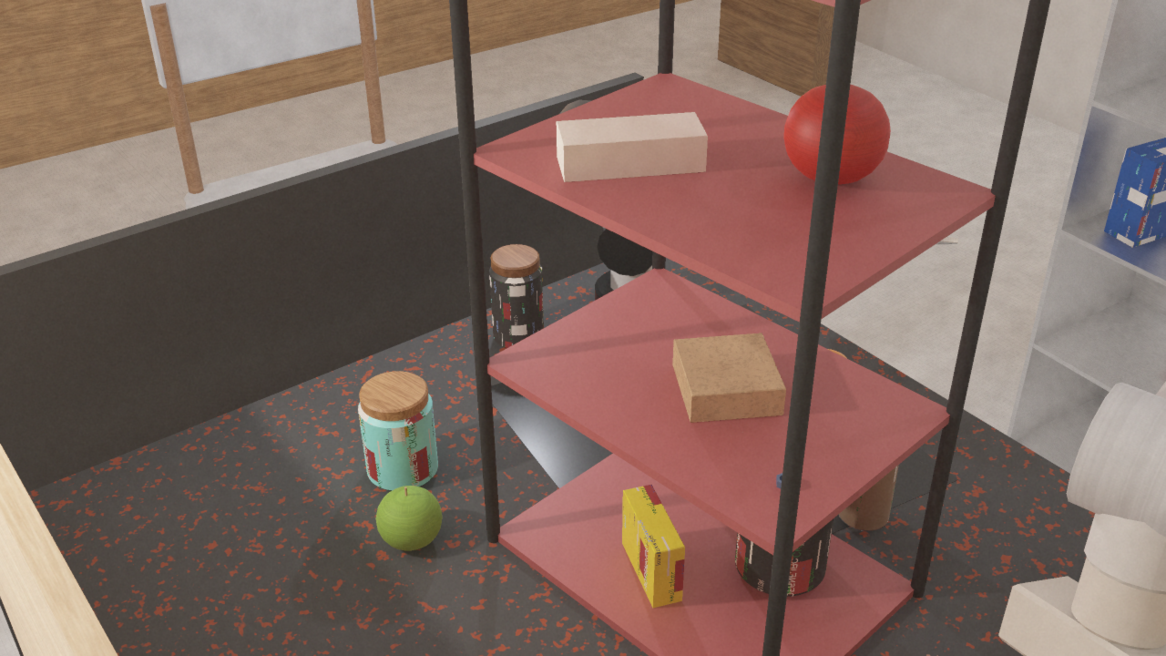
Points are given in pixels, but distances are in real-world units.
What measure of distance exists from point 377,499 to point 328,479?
0.067 metres

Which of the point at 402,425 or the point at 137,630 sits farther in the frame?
the point at 402,425

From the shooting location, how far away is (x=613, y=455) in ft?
4.401

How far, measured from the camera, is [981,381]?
99.82 inches

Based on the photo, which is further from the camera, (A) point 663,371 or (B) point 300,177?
(B) point 300,177

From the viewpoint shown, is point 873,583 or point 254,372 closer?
point 873,583

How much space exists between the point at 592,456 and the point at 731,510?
41.5 cm

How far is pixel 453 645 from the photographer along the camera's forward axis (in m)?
1.131

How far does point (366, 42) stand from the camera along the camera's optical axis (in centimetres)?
232.7

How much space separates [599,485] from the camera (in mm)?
1300

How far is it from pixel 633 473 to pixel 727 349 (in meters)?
0.280

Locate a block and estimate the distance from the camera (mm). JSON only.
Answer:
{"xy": [631, 147], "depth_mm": 945}

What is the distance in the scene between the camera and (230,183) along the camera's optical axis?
7.571 feet

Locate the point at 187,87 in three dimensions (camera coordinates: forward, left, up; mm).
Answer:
(3586, 1175, 713)

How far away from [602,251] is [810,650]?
0.601 metres

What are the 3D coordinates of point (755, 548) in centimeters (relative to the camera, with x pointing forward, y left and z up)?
(114.0, -16.3, -20.8)

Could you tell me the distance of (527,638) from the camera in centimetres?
113.7

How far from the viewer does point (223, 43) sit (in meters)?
2.181

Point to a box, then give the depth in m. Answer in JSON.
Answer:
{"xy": [653, 546], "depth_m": 1.120}
